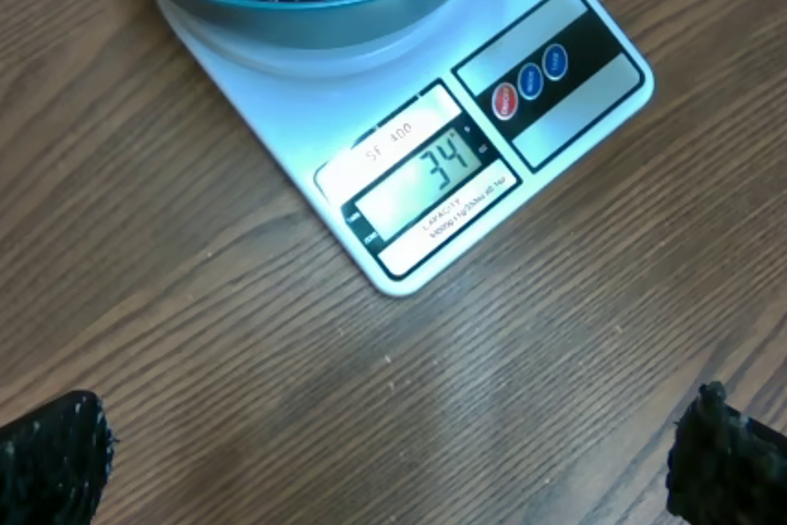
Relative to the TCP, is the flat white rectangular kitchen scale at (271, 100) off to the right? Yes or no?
no
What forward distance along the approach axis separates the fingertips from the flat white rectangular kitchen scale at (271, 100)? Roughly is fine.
0.17 meters
